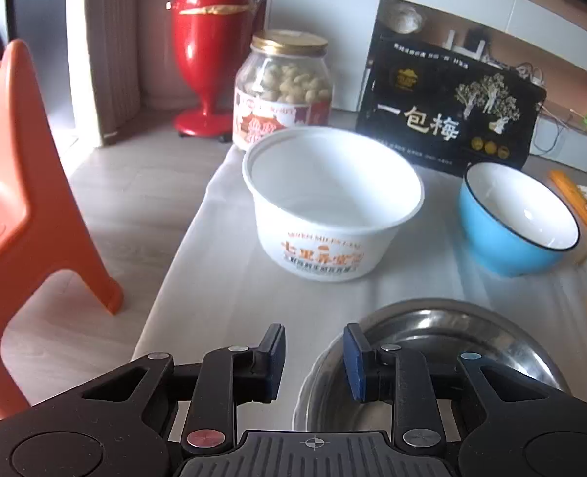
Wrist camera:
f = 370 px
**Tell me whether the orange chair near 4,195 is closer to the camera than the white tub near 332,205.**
no

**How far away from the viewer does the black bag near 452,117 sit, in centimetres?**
Depth: 42.9 cm.

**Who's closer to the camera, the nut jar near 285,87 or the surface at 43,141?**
It looks like the nut jar near 285,87 is nearer.

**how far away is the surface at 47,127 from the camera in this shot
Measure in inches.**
17.4 in or so.

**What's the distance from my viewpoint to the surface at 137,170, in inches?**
Somewhere near 43.4 in.

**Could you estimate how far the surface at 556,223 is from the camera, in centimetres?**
32.5 cm.

